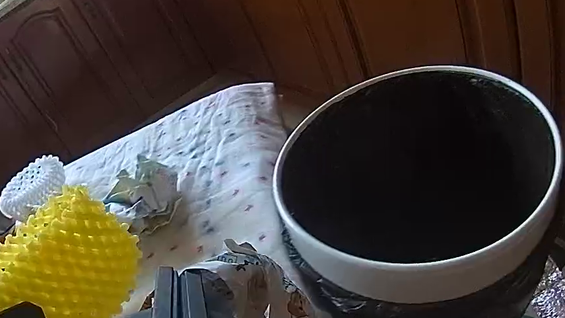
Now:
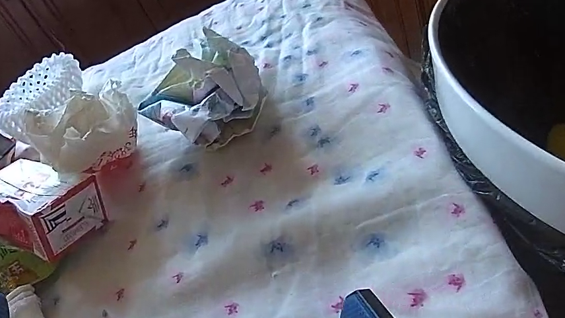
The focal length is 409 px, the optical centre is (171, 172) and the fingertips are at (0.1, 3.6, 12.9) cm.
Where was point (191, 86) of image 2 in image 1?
[128, 194]
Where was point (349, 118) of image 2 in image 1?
[228, 214]
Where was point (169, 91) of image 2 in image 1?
[116, 196]
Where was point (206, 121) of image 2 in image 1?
[134, 219]
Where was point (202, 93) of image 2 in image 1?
[134, 200]
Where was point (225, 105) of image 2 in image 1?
[146, 209]
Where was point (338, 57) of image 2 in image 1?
[234, 167]
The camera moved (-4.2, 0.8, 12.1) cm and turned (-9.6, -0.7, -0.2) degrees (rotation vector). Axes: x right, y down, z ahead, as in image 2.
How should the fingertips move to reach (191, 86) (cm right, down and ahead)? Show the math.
Same point in image 1: (128, 194)
Lens distortion: small
Without the rotation = (128, 194) rotated by (9.6, 0.7, 0.2) degrees = (133, 125)
Shift in x = 133 − 191 = -58 px
Pixels from centre = 133 − 171 = -38 px
Depth = (focal length × move right − pixels from centre × move ahead) / shift = (409 × (-4.2) − (-38) × 12.1) / (-58) = (-1717.8 − (-459.8)) / (-58) = -1258 / (-58) = 21.7 cm
Right of the camera = (x − centre x) × depth / focal length = (191 − 171) × 21.7 / 409 = 1.1 cm
Down from the camera = (y − centre y) × depth / focal length = (86 − 172) × 21.7 / 409 = -4.6 cm
From the fingertips = (right, down, depth) − fingertips = (1.1, -4.6, 21.7) − (0.1, 3.6, 12.9) = (1.0, -8.2, 8.8) cm
Is that point where the fingertips would close? no
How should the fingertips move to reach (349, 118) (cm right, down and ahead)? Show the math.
Same point in image 1: (228, 214)
Lens distortion: too large to triangulate
Depth ≈ 19.0 cm
Right of the camera ≈ 8.9 cm
Down from the camera ≈ -2.7 cm
From the fingertips = (right, down, depth) − fingertips = (8.9, -2.7, 19.0) − (0.1, 3.6, 12.9) = (8.8, -6.3, 6.1) cm
Is that point where the fingertips would close? no
